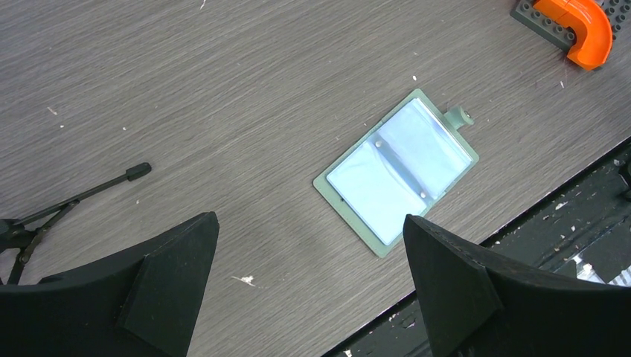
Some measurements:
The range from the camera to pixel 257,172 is 32.1 centimetres.
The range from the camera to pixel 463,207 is 34.5 centimetres.
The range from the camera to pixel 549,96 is 37.6 centimetres.
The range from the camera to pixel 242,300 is 30.4 centimetres.
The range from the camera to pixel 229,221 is 31.2 centimetres.
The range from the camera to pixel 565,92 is 38.0 centimetres.
